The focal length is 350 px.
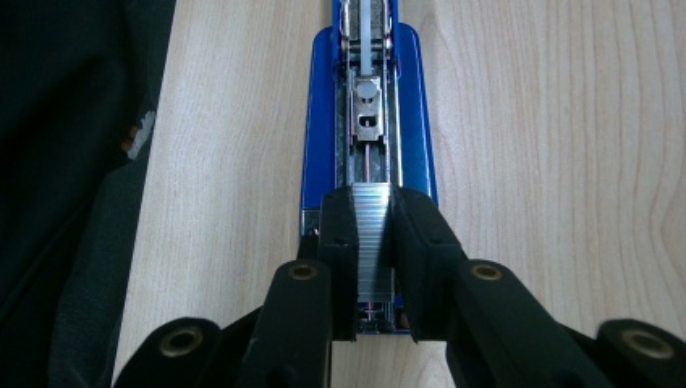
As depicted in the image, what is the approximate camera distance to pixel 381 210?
10.0 centimetres

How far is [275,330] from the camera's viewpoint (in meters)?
0.06

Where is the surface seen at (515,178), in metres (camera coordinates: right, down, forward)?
(0.075, -0.007, 0.152)

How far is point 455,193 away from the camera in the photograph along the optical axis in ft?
0.50

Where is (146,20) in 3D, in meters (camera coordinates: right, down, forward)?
(-0.151, -0.134, 0.269)

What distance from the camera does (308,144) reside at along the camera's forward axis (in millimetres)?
151

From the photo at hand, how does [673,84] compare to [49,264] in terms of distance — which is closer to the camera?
[673,84]

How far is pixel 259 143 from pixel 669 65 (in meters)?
0.19

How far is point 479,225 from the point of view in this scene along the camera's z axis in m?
0.15

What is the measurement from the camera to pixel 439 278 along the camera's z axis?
0.07m

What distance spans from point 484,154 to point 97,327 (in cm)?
23.7

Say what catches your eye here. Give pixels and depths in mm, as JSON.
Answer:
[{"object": "dark sleeve", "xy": [65, 162], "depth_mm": 217}]

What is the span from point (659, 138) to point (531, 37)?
0.229 ft

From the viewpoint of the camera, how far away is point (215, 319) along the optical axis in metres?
0.15

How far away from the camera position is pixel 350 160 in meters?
0.13

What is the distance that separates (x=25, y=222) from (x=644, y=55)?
0.33 m

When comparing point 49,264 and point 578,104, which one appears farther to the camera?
point 49,264

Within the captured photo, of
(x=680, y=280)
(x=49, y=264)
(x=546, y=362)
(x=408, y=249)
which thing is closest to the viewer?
(x=546, y=362)
